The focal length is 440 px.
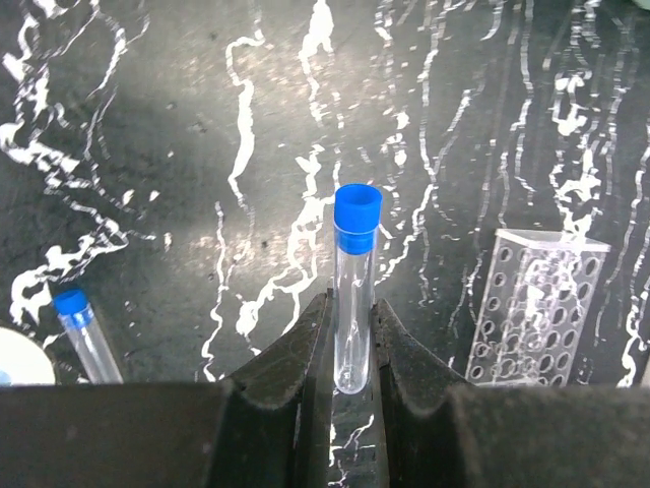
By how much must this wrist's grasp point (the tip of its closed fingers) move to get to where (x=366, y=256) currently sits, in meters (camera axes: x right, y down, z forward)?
(0.002, -0.016, -0.028)

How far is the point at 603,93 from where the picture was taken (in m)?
0.301

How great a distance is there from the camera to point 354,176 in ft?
0.844

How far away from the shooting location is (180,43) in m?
0.211

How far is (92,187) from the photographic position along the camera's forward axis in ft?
0.709

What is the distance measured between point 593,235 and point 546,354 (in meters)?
0.107

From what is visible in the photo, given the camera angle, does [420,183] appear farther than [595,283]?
No

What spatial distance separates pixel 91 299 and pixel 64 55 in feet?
0.375

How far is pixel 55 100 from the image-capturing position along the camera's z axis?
20.2cm

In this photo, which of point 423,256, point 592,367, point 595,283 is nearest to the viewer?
point 423,256

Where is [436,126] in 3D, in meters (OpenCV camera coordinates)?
(0.068, -0.072, 0.265)

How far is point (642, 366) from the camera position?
412mm

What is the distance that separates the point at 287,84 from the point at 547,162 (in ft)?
0.632

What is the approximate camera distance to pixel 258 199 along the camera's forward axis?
0.243 metres

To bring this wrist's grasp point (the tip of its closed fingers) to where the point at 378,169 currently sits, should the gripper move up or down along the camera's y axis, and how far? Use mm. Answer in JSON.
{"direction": "up", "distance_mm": 64}

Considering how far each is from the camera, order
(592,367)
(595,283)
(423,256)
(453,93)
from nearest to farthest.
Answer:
(453,93) → (423,256) → (595,283) → (592,367)

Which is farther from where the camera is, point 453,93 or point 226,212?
point 453,93

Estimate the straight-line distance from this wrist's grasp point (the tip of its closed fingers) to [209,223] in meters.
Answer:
0.117

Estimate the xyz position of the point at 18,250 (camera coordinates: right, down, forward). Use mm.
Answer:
(-142, 3, 214)

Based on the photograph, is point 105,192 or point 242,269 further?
point 242,269

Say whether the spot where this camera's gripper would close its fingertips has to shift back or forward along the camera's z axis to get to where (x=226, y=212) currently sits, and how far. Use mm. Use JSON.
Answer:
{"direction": "forward", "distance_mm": 90}

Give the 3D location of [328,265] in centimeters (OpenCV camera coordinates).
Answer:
(0.3, 1.3, 26.8)

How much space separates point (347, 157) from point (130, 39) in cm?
12.0

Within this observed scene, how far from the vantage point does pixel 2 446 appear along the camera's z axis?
0.032 m

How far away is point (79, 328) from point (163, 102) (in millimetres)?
117

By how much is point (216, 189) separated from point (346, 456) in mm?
213

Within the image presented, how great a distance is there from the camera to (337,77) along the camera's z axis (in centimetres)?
23.8
